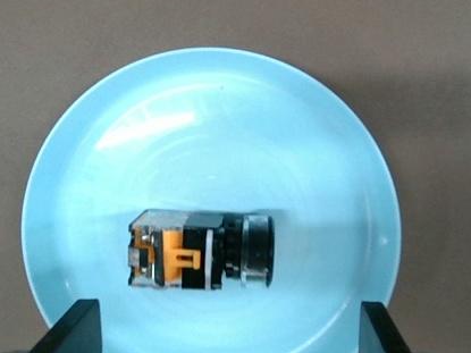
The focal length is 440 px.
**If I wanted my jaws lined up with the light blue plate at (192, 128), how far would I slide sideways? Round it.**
About 2 cm left.

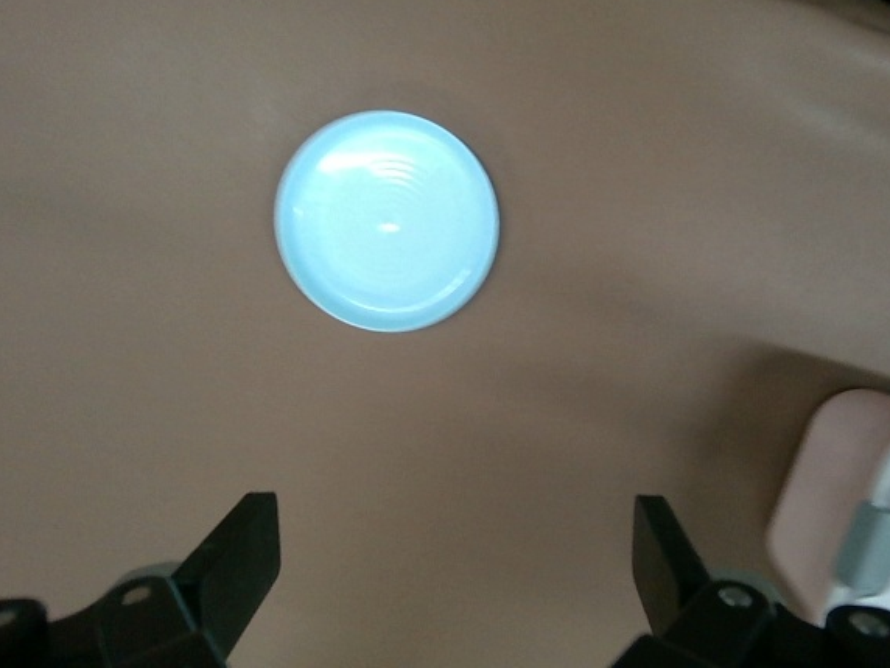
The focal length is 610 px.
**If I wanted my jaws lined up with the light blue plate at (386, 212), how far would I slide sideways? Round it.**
About 8 cm left.

